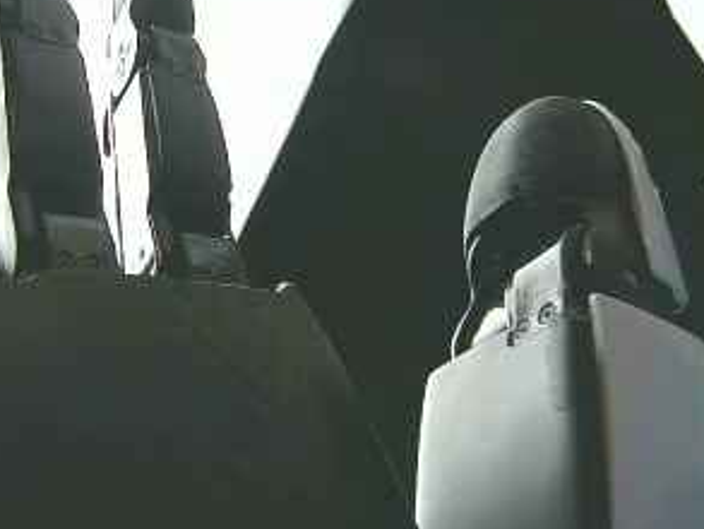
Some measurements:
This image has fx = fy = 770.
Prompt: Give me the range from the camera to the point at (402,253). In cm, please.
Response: 65.3 centimeters from the camera.

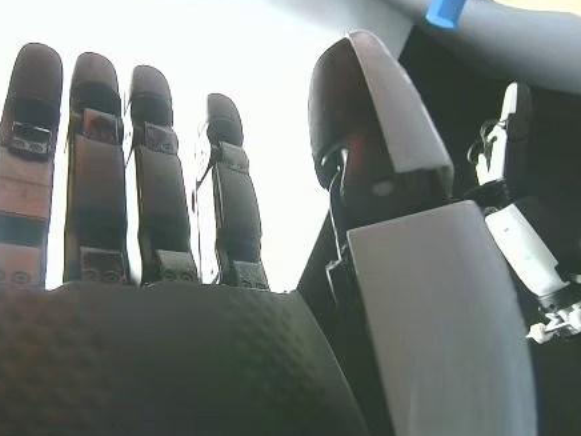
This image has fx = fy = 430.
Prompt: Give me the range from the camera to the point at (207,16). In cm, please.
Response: 44.8 centimeters from the camera.

